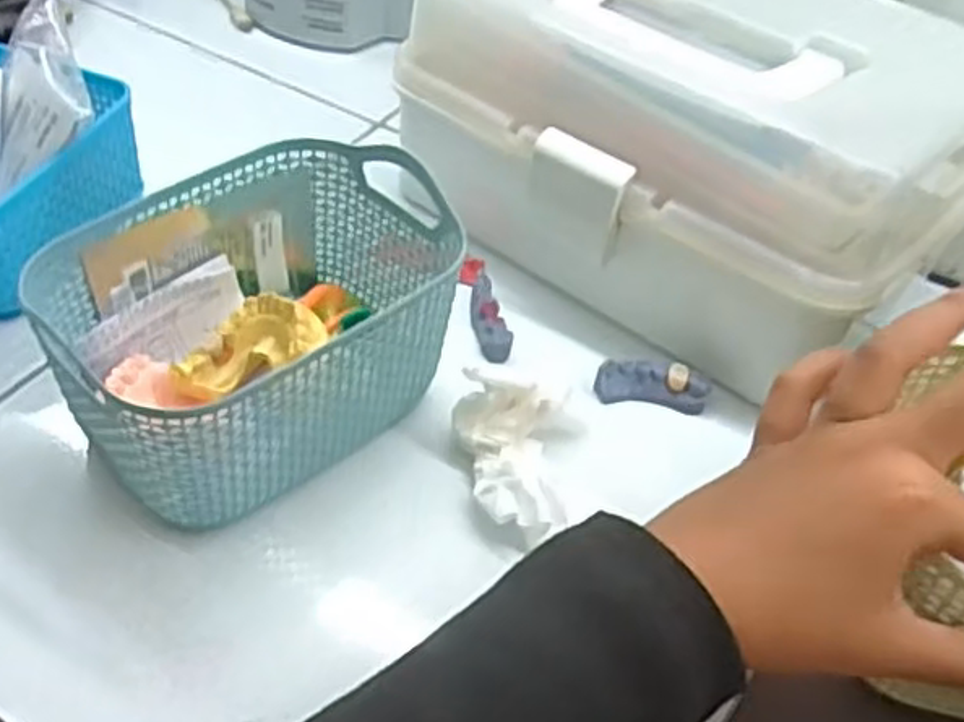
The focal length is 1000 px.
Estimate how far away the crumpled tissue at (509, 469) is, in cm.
41.8
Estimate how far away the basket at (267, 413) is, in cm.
43.2
